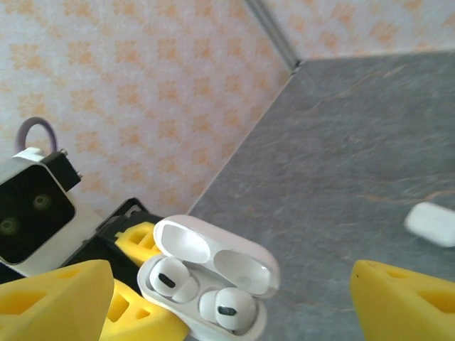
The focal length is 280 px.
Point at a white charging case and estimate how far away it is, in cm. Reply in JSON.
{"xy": [207, 285], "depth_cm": 12.2}
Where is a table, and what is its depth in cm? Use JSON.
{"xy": [355, 142], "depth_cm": 50.5}
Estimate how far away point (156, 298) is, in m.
0.117
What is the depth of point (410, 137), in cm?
44.0
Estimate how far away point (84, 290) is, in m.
0.077
